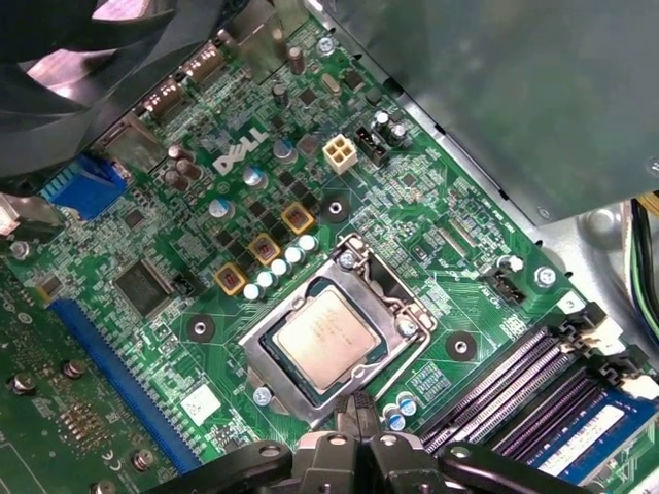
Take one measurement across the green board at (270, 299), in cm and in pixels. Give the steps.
Actual size ≈ 15.9 cm
Opposite edges: (160, 407), (433, 140)
Apparent size = √((433 − 160)² + (407 − 140)²) = 382 px
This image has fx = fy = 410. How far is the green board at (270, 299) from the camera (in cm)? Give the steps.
Distance from the camera = focal length × actual size / apparent size = 410 × 15.9 / 382 = 17.1 cm
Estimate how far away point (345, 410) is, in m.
0.14
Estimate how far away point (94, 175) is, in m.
0.16
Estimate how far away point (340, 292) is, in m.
0.16
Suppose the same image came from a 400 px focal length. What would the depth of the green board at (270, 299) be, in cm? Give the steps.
Distance from the camera = focal length × actual size / apparent size = 400 × 15.9 / 382 = 16.6 cm
